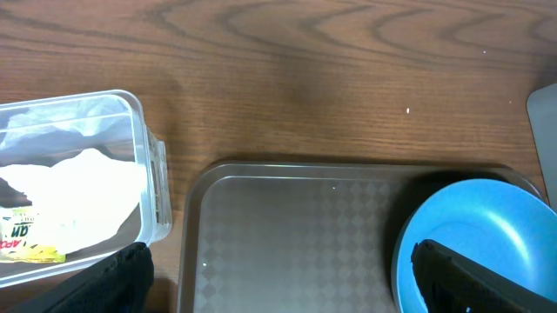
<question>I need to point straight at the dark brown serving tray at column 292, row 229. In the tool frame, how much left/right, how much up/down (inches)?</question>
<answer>right by 0.5 inches, down by 5.2 inches</answer>
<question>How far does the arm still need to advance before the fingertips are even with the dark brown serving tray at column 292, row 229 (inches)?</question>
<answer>6.7 inches</answer>
